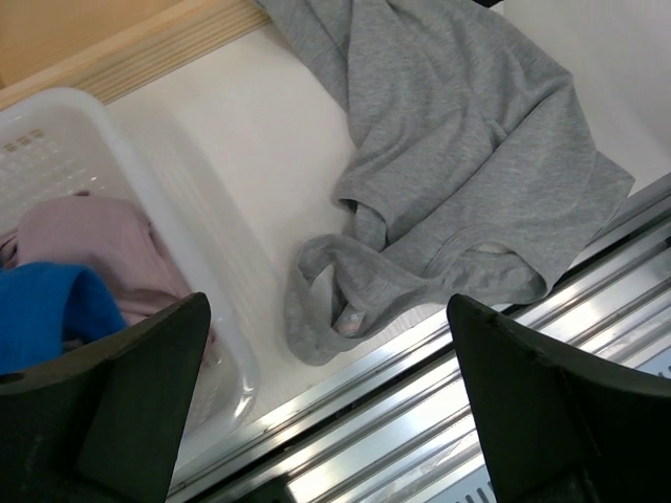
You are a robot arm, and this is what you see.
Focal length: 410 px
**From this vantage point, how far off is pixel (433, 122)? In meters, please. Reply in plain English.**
Along the camera's viewing axis, pixel (433, 122) is 0.366 m out.

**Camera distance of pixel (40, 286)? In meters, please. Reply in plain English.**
From the viewpoint of this photo, pixel (40, 286) is 0.223 m away.

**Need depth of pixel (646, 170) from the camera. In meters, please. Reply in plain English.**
The range from the camera to pixel (646, 170) is 0.385 m.

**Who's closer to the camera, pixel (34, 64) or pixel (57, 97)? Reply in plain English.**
In this photo, of pixel (34, 64) and pixel (57, 97), the one closer to the camera is pixel (57, 97).

